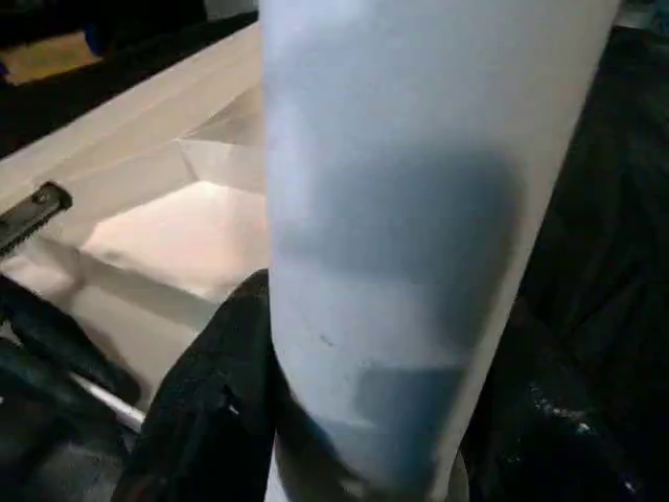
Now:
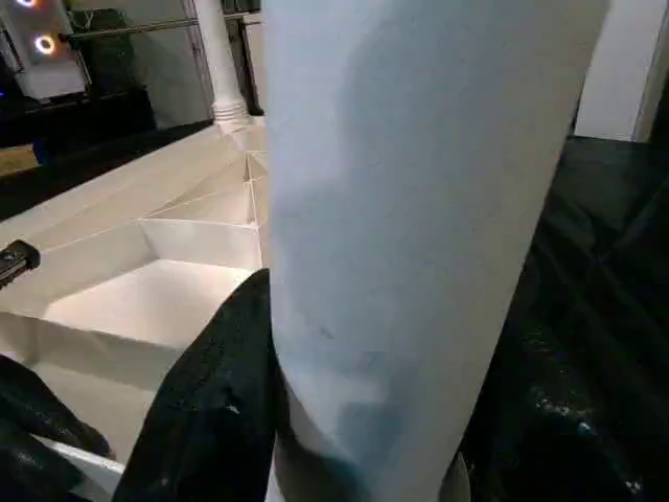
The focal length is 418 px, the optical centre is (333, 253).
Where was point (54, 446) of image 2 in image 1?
[90, 387]
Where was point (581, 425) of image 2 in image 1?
on the gripper
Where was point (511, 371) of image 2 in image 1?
on the gripper
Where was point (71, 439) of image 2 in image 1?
[105, 386]
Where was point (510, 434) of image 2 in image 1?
on the gripper
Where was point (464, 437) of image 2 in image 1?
on the gripper
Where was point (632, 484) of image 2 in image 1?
on the gripper
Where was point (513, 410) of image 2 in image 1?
on the gripper
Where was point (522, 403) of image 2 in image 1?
on the gripper
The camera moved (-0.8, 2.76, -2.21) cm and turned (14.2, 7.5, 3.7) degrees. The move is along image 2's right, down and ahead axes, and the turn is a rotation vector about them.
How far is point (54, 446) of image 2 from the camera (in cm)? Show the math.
In image 1: (90, 387)
Lens distortion: small
Without the rotation = (90, 387) rotated by (-14.2, -7.5, -3.7) degrees = (-16, 558)
Shift in y = 558 - 446 = 112 px
Pixels from centre = 558 - 253 = 305 px
Depth = (focal length * move down - pixels from centre * move ahead) / shift = (418 * 2.76 - 305 * (-2.21)) / 112 = (1153.68 - (-674.05)) / 112 = 1827.73 / 112 = 16.3 cm
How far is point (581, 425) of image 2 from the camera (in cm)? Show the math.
In image 1: it moves with the camera, so can't triangulate
Estimated depth ~ 5.7 cm
